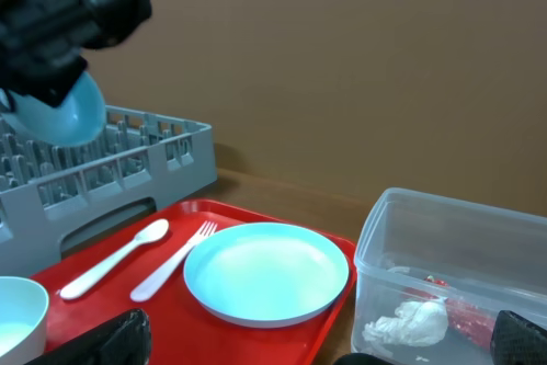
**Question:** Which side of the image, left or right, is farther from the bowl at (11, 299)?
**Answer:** Right.

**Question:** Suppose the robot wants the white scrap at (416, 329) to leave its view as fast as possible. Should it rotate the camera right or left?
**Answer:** Left.

